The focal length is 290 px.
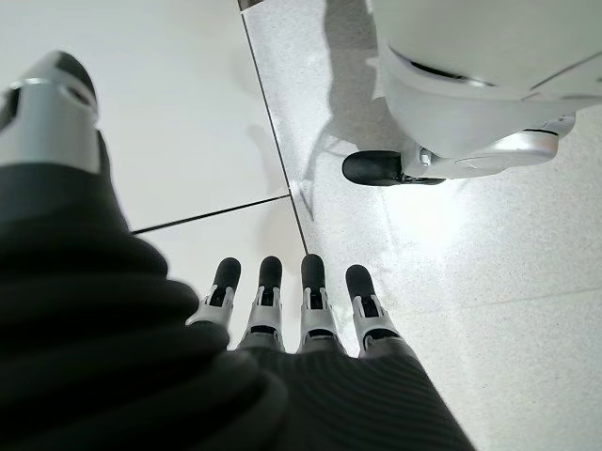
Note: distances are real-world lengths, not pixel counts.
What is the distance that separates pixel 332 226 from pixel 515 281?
1.119 feet

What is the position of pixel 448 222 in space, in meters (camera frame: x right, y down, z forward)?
(0.314, 0.026, 0.565)

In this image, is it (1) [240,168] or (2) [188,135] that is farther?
(1) [240,168]

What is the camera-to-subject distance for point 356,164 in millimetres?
561

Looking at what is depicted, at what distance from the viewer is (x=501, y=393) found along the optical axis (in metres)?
0.574

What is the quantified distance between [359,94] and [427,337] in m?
0.482

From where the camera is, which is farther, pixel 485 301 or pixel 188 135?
pixel 485 301

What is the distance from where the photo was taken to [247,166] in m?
0.396

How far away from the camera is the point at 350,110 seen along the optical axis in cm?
56.8

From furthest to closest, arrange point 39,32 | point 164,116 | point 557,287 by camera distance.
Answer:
point 557,287
point 164,116
point 39,32

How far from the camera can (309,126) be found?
57.8 cm

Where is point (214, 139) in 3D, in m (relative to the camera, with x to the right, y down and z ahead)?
(-0.072, -0.075, 0.321)

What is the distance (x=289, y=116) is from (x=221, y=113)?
0.256 metres

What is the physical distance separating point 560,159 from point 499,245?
17.7 centimetres

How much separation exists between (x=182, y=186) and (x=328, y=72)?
1.436 feet

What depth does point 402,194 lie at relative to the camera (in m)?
0.574

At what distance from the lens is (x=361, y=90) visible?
22.17 inches

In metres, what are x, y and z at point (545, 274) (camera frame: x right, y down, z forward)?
(0.473, 0.120, 0.545)

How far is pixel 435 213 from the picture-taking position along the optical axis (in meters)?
0.567

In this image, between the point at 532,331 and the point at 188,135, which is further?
the point at 532,331

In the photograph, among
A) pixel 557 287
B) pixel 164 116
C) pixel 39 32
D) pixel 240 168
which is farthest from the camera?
pixel 557 287

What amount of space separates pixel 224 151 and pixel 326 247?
32.9 centimetres

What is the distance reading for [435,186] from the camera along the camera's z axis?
566 millimetres
